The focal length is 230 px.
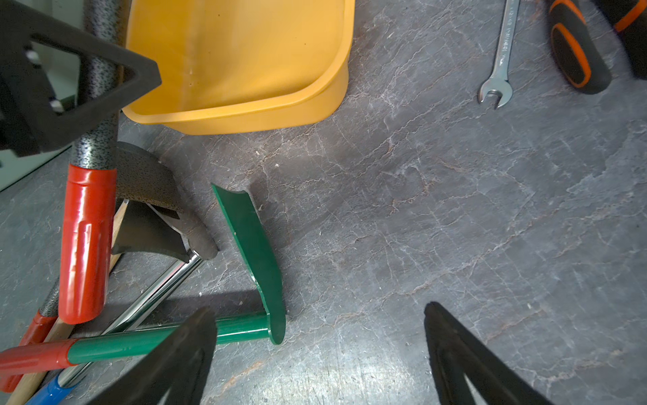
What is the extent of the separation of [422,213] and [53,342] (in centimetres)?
40.7

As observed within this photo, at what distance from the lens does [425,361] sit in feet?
0.605

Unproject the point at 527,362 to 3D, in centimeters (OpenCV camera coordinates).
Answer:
(15.4, 11.4, 16.6)

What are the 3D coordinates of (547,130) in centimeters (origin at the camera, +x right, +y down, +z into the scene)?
(18.9, -5.0, 18.6)

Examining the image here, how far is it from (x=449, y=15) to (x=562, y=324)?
0.868ft

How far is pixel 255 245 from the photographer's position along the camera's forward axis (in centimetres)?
21.2

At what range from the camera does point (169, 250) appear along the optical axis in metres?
0.222

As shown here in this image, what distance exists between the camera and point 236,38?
29.5 centimetres

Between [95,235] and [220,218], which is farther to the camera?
[220,218]

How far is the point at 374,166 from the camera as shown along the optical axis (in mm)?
222

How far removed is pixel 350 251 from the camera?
0.215 m

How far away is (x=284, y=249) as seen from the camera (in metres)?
0.235

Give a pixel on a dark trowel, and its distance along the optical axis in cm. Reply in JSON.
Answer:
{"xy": [150, 196], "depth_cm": 23.3}

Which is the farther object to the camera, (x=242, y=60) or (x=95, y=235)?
(x=242, y=60)

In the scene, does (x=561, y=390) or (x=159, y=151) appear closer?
(x=561, y=390)

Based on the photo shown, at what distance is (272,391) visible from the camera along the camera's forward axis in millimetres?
215

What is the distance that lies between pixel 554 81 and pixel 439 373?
0.784ft

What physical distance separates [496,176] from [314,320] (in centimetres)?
20.0
